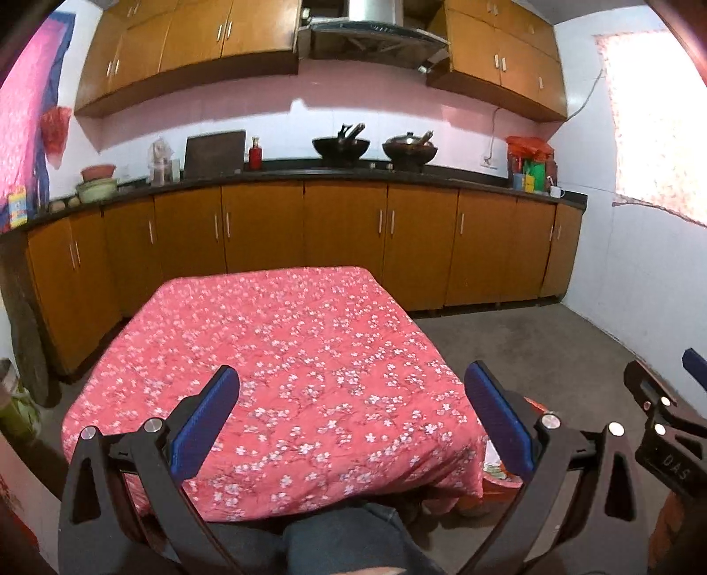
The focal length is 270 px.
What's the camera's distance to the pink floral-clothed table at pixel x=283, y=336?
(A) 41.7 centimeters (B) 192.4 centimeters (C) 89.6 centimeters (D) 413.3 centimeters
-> A
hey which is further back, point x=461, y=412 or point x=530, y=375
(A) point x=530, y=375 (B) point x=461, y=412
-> A
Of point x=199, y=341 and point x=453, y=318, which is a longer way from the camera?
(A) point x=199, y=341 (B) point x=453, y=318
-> B
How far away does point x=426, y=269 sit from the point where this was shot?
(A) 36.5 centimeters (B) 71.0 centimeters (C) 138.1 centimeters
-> C
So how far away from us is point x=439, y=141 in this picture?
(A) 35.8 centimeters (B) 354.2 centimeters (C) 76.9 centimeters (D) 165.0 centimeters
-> D
